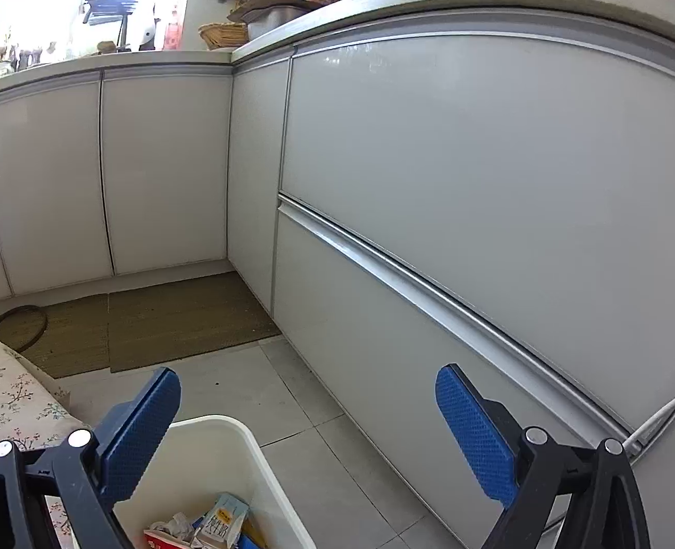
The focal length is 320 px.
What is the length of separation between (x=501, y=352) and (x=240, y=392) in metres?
0.577

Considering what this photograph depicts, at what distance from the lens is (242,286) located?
1.069m

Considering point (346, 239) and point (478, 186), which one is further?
point (346, 239)

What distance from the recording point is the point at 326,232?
0.534m

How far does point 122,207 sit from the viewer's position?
780 millimetres

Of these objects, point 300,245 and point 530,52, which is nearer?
point 530,52

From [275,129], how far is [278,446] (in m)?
0.660

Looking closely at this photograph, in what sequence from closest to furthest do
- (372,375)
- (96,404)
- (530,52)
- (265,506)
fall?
(530,52) → (265,506) → (372,375) → (96,404)

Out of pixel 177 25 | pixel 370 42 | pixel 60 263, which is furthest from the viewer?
pixel 177 25

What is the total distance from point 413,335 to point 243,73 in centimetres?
80.4

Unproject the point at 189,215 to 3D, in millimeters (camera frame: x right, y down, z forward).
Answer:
(-466, -190, 922)

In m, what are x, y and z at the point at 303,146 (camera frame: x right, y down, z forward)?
(-0.058, -0.233, 0.550)

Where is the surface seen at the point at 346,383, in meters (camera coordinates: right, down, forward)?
(0.019, 0.195, 0.552)

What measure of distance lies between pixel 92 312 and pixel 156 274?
26.3 cm

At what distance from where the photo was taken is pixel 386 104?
0.370 meters

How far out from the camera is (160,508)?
1.052ft

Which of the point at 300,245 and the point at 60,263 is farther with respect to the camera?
the point at 60,263

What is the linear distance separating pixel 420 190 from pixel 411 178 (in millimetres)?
19

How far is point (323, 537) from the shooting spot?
0.405 metres

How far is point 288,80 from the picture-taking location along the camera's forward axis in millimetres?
549

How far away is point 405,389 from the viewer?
426mm

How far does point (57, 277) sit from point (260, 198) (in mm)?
722

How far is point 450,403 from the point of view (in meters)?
0.099
